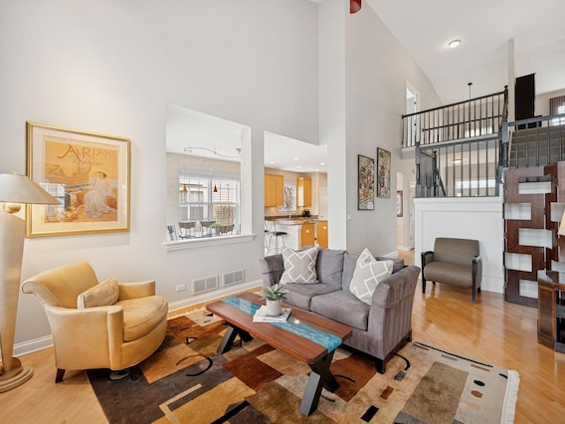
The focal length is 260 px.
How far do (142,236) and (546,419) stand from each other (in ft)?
12.3

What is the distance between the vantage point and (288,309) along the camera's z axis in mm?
2331

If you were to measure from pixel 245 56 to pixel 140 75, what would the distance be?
1737 mm

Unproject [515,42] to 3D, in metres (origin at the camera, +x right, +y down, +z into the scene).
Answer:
(5.90, -4.30, 6.73)

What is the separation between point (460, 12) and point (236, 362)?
804 centimetres

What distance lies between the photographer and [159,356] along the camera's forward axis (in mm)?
2333

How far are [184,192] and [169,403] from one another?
6083 mm

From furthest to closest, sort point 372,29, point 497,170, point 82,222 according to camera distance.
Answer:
point 372,29 → point 497,170 → point 82,222

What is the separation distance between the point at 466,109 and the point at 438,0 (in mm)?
6159

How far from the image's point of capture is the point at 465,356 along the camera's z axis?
2.35 meters

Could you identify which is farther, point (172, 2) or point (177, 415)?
point (172, 2)

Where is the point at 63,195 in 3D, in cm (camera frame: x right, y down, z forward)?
(-217, -16, 259)

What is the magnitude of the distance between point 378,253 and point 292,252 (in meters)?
3.73

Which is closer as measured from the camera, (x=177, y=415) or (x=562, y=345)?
(x=177, y=415)

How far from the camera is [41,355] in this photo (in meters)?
2.38

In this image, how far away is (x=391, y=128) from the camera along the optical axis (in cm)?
680

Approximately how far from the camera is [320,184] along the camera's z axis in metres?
10.6

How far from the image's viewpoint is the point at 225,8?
153 inches

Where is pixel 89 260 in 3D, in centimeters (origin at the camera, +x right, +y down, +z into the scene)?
(-202, 50, 274)

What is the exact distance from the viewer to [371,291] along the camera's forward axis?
2.42 metres

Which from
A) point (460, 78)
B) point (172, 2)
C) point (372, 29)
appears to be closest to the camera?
point (172, 2)

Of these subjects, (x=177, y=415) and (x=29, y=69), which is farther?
(x=29, y=69)

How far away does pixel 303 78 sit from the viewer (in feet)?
16.9
